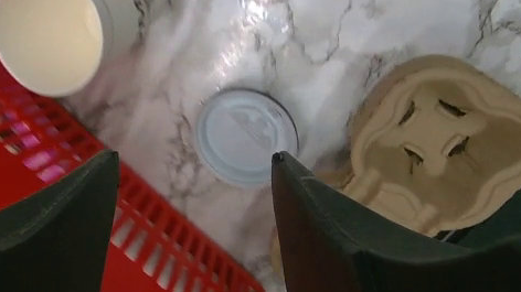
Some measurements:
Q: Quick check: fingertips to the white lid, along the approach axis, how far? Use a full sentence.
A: The white lid lies ahead of the gripper tips, along the gripper axis, by 15 centimeters.
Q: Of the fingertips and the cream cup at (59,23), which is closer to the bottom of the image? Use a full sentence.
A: The fingertips are nearer the bottom of the image than the cream cup at (59,23).
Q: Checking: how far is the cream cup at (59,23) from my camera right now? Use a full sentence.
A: The camera depth at the cream cup at (59,23) is 30 centimeters.
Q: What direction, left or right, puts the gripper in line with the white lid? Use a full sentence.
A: The side of the gripper that the white lid is on is the right.
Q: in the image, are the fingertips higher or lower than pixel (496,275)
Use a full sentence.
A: In the image, the fingertips appear higher than pixel (496,275).
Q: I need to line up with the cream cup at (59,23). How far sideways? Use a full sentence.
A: Measured left/right from the fingertips, the cream cup at (59,23) sits 10 centimeters left.
